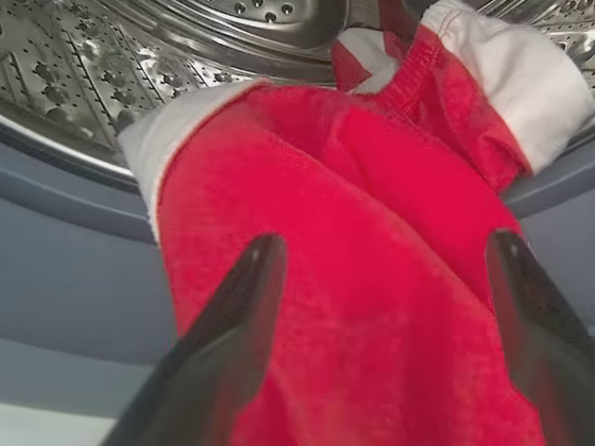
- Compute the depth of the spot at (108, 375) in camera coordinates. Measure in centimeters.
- approx. 16.3 cm
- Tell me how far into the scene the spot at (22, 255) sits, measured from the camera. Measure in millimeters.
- approx. 181 mm
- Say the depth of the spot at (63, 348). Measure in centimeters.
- approx. 16.1 cm
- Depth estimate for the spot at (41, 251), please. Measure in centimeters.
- approx. 18.6 cm
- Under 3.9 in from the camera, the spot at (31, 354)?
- no
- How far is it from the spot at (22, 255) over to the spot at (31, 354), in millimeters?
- approx. 38 mm
